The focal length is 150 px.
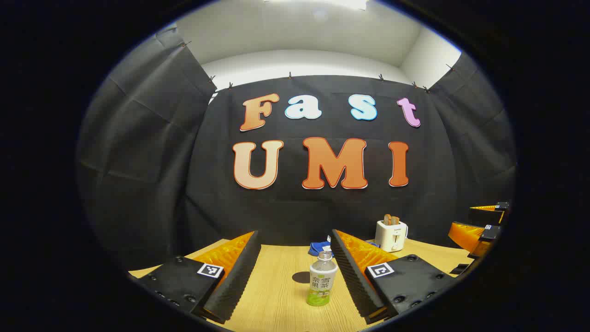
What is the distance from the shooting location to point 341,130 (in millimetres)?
790

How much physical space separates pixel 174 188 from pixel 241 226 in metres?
0.452

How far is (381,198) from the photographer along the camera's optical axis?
704 mm

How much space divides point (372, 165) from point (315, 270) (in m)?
0.680

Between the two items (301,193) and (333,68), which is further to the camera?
(333,68)

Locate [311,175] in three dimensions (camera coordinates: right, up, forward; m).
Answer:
(0.081, -0.038, 0.736)

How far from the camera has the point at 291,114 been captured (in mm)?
844

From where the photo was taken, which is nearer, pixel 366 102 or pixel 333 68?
pixel 366 102

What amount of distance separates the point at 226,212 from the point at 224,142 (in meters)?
0.468

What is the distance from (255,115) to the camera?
2.851 ft

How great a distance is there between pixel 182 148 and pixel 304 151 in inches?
28.87

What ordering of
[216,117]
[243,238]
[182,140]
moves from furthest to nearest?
[216,117], [182,140], [243,238]

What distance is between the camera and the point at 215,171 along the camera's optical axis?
2.551 feet

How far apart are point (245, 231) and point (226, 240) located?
5.93 inches

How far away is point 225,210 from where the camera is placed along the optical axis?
735mm

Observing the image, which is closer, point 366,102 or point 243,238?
point 243,238

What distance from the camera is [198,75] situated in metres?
0.718

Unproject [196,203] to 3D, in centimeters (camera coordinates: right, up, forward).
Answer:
(-60.4, -24.0, 73.0)

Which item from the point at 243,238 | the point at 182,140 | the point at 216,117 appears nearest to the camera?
the point at 243,238

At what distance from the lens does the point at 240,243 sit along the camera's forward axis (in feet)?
0.355

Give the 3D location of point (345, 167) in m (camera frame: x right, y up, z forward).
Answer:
(0.263, 0.010, 0.739)

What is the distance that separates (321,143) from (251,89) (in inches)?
28.71

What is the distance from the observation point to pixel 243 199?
0.741 m
